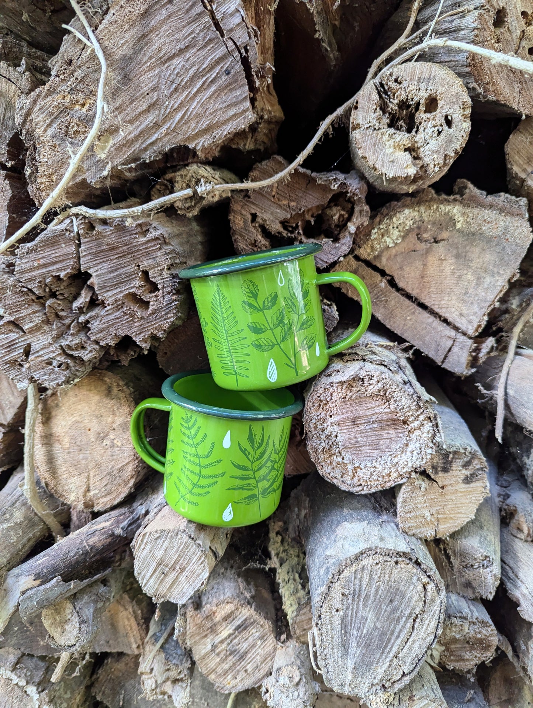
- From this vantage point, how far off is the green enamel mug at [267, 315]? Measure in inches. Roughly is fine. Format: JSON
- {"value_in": 11}
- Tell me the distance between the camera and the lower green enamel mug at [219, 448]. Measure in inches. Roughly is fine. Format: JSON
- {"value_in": 12}
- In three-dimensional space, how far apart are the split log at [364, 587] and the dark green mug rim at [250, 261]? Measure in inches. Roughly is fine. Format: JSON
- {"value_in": 8}
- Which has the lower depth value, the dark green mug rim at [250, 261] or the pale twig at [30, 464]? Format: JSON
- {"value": "dark green mug rim"}
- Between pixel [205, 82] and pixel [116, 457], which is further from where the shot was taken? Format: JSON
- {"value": "pixel [116, 457]"}
